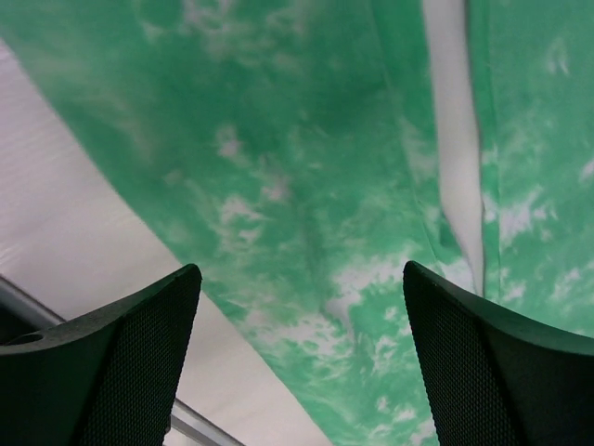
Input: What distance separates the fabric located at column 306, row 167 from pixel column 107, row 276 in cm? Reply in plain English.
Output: About 11.9 cm apart.
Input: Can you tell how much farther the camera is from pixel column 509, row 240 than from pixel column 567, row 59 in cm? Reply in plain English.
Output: 7.4 cm, approximately.
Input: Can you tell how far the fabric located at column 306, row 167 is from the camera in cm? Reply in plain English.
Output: I'd say 18.1 cm.
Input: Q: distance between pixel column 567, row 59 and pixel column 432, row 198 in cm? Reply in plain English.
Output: The distance is about 9.9 cm.
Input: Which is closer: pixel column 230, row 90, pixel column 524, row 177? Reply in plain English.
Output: That's pixel column 230, row 90.
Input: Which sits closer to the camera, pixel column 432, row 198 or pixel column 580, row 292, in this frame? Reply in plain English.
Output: Pixel column 432, row 198 is nearer.
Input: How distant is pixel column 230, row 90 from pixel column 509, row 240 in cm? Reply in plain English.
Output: Straight line: 22.3 cm.
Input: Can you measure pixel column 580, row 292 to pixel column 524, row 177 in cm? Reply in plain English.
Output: I get 18.4 cm.
